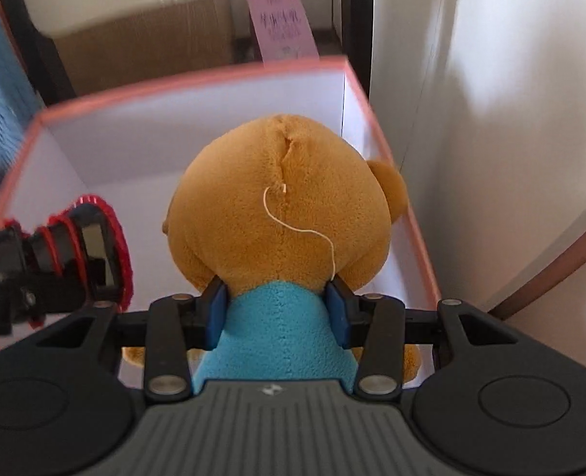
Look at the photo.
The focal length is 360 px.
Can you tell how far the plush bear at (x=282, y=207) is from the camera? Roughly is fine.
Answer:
Close to 12 centimeters.
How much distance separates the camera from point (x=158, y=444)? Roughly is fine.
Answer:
5 centimeters from the camera.
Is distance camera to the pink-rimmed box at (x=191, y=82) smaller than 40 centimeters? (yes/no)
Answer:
yes
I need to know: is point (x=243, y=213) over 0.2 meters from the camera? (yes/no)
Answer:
no
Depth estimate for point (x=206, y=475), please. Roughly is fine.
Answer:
4 centimeters or so.
